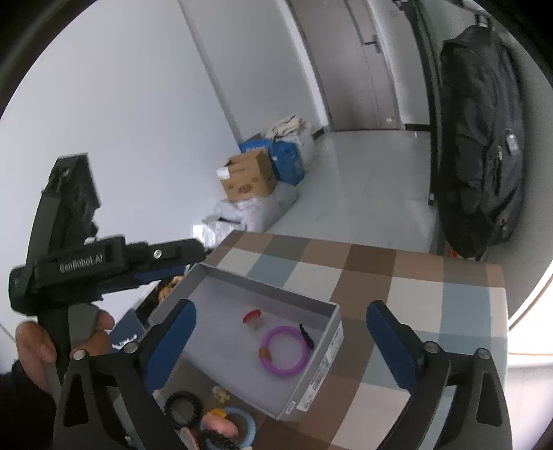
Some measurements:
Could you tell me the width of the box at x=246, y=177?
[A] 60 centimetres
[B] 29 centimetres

[B]

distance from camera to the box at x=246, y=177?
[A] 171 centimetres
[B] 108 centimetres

[B]

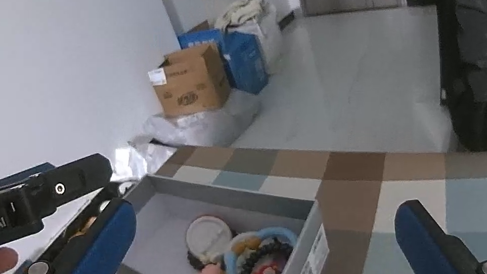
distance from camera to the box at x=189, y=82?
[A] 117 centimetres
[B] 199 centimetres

[A]

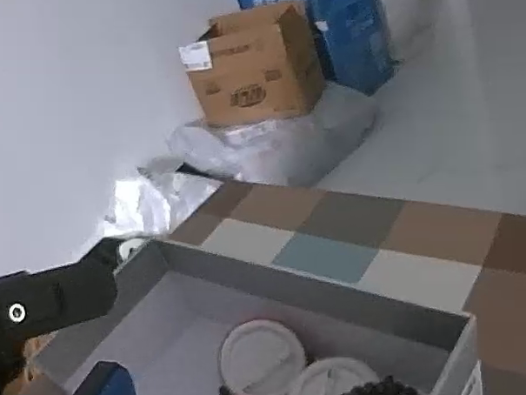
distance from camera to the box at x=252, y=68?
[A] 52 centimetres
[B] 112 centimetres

[B]

